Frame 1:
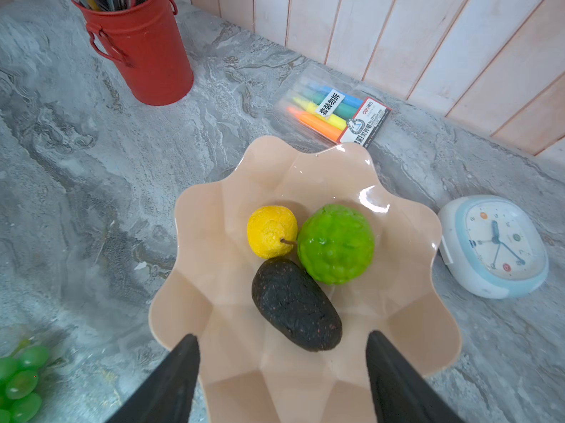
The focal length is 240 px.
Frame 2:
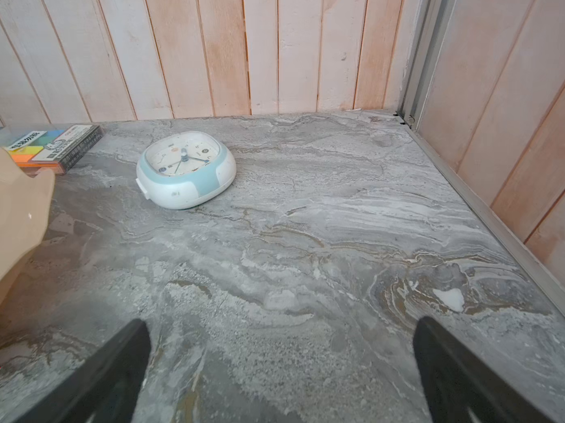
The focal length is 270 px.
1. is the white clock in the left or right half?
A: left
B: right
A
